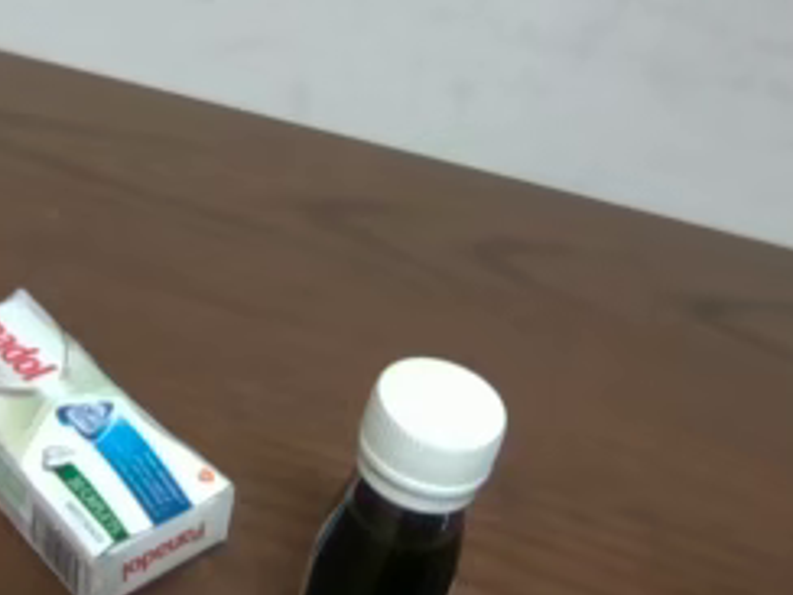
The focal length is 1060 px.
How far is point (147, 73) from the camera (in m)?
0.61
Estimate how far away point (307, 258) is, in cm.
49.0
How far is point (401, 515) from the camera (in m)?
0.23
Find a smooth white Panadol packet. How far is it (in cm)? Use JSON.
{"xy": [112, 495], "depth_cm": 29.5}
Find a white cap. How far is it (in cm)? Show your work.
Pixel: (437, 411)
Opposite edges: (401, 506), (457, 367)
Size in pixels = sqrt((457 - 401)**2 + (506 - 367)**2) = 150 px
True size ~ 3.3 cm
Depth = focal length * true size / size in pixels = 1060 * 3.3 / 150 = 23.3 cm
